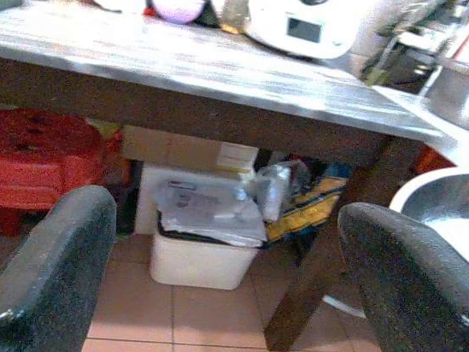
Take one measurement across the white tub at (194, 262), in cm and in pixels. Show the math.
True span ≈ 28.9 cm
Edges: (150, 254), (245, 273)
Span in the image = √((245 - 150)² + (273 - 254)²) = 97 px
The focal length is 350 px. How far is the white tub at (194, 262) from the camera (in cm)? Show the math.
Distance = focal length × true span / span in the image = 350 × 28.9 / 97 = 104.3 cm
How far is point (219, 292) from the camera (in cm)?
109.2
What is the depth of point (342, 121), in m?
0.54
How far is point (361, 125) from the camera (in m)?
0.54
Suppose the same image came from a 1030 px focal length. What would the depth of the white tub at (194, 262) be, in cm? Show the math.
Distance = focal length × true span / span in the image = 1030 × 28.9 / 97 = 306.9 cm
